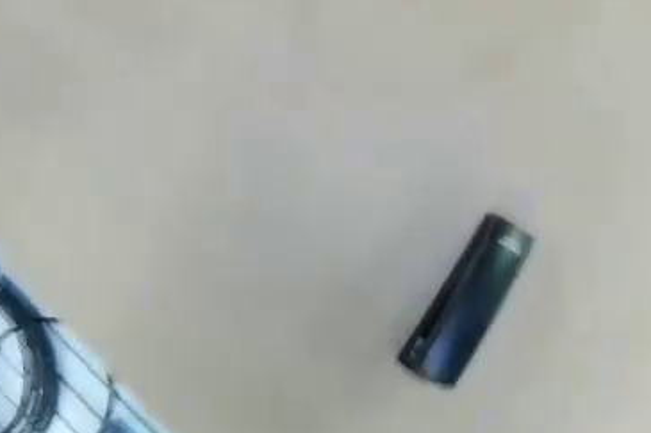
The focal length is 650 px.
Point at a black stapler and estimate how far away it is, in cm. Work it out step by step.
Position in the image: (466, 302)
Edge pixels: (421, 379), (514, 224)
Apparent span = √((514 − 421)² + (379 − 224)²) = 181 px
Real span ≈ 11.4 cm
Depth = focal length × real span / apparent span = 650 × 11.4 / 181 = 40.9 cm
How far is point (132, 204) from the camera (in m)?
0.438
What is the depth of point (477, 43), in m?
0.418
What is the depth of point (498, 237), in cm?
39.2
